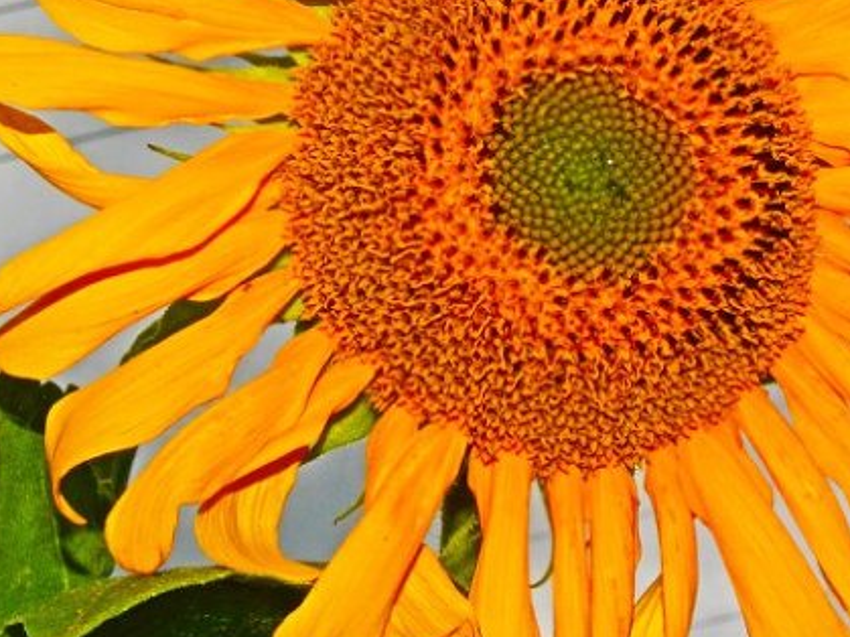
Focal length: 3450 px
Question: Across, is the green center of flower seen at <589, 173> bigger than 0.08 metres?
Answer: No

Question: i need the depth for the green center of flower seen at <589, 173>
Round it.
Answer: About 0.72 metres

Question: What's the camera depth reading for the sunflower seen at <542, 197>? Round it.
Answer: About 0.71 metres

